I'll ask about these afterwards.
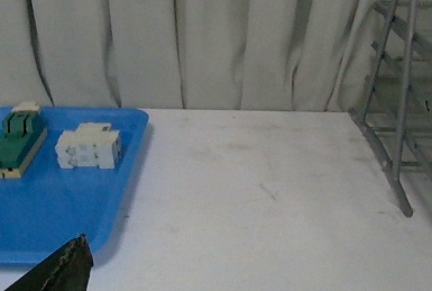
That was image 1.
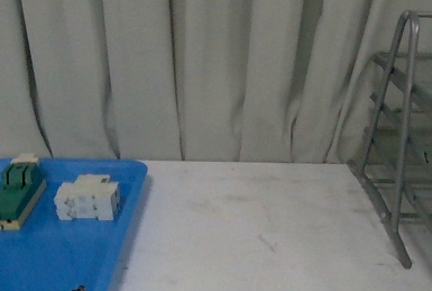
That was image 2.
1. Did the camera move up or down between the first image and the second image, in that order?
Up.
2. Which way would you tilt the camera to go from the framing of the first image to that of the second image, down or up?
Up.
